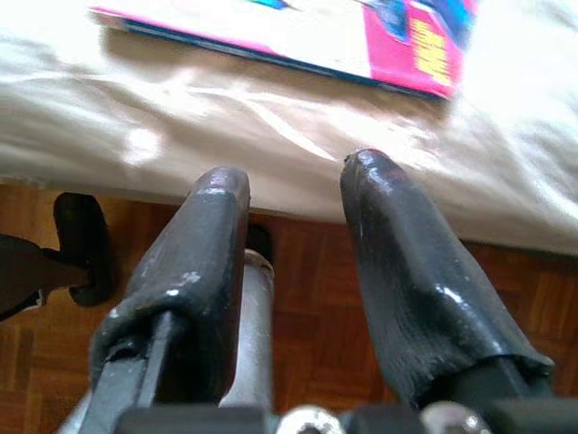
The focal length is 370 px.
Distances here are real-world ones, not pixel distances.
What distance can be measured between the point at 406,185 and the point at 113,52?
20.7 centimetres

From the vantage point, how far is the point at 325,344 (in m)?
0.90

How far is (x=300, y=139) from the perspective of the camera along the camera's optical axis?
229 mm

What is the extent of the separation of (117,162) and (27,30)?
88 millimetres

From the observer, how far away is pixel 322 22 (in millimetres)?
210

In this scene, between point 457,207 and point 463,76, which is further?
point 457,207

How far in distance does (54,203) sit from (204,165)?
0.62 meters

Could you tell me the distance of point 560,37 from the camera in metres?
0.21

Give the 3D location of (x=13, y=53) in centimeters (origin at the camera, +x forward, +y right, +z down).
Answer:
(21.3, -16.3, -9.6)

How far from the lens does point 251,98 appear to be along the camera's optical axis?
8.60 inches

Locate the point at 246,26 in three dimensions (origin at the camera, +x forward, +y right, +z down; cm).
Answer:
(21.0, -2.5, -11.0)

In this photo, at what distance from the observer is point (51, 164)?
9.96 inches

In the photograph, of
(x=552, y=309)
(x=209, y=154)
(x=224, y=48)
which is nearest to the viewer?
(x=224, y=48)

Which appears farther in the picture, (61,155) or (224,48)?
(61,155)

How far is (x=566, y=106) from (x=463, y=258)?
220 mm

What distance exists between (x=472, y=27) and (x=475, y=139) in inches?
2.53

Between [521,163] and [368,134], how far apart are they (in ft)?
0.34

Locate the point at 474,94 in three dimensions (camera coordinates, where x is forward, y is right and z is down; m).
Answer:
(0.217, 0.110, -0.073)

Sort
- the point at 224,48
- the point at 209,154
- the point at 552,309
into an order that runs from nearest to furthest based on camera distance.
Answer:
the point at 224,48 < the point at 209,154 < the point at 552,309

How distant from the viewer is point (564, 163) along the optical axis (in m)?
0.23

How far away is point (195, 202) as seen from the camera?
7.1 cm

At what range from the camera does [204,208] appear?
6.9 centimetres

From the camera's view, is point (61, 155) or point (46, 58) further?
point (61, 155)
